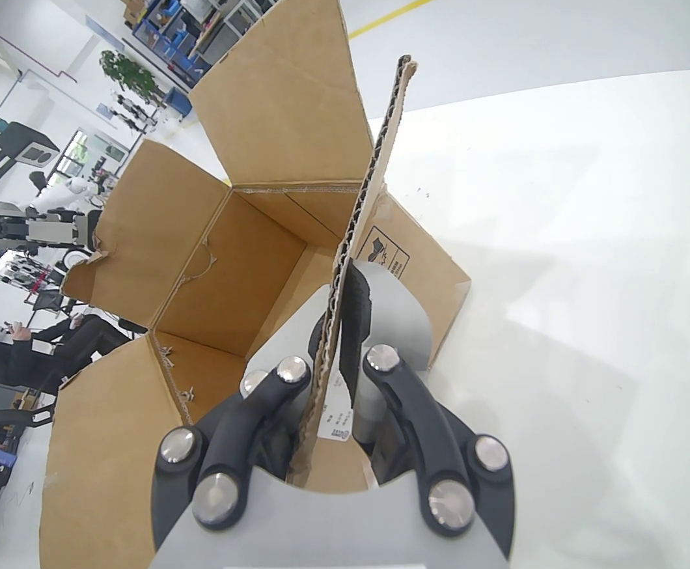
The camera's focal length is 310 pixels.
Prompt: distance from camera to point x=36, y=457?
A. 19.11m
B. 10.43m
C. 3.11m
D. 5.70m
Response: C.

Prompt: Need depth of point x=558, y=95 from the camera.
A. 0.05m
B. 0.09m
C. 0.34m
D. 0.18m
Response: C.

Prompt: How far apart, point to point, are point x=450, y=40 and point x=21, y=366?
A. 1.38m
B. 2.94m
C. 0.31m
D. 0.65m
Response: B.

Prompt: What's the distance from my viewpoint to point x=21, y=366?
A. 0.86m
B. 1.61m
Response: B.

Prompt: Say how far point x=32, y=308 is from point x=558, y=95.
A. 6.32m
B. 8.91m
C. 4.49m
Response: A.

Prompt: Is the gap between the camera and point x=450, y=40 smaller than 1m?
A. Yes
B. No
Response: B.

Prompt: Give the depth of point x=649, y=341 relative to the camera.
A. 0.11m
B. 0.21m
Response: B.

Prompt: depth check: point x=655, y=90 vs point x=32, y=308, which is farther
A. point x=32, y=308
B. point x=655, y=90
Response: A.

